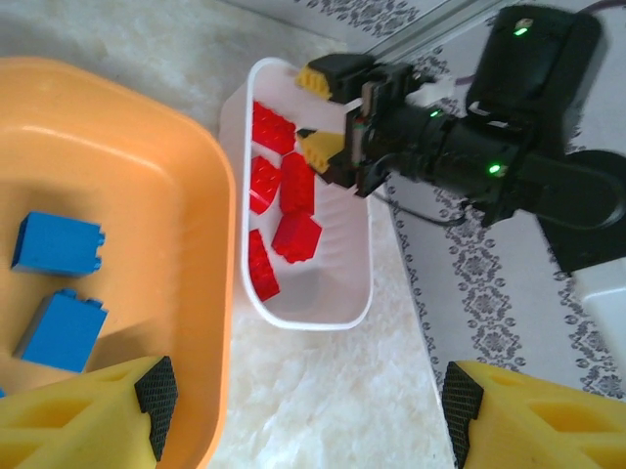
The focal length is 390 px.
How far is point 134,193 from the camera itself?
11.67 inches

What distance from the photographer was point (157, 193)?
30.9cm

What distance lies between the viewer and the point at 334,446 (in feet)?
1.312

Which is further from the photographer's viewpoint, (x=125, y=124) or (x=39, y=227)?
(x=125, y=124)

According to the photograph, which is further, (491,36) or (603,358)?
(603,358)

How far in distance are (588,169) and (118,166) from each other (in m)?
0.310

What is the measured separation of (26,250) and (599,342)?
61.6cm

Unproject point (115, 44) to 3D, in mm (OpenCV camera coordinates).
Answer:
(-156, -159, 312)

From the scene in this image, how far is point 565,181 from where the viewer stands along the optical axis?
0.216 m

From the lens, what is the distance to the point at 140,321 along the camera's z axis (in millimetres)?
281

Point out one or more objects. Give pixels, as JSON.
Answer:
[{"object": "white tub", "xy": [322, 319]}]

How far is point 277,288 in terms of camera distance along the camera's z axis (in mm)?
356

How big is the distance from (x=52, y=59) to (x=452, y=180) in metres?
0.303

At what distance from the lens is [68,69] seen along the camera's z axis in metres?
0.223

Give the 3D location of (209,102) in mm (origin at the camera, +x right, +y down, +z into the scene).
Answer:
(-93, -131, 369)

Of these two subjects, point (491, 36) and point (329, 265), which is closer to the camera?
point (491, 36)

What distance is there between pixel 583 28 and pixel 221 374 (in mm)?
304

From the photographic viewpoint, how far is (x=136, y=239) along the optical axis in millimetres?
291
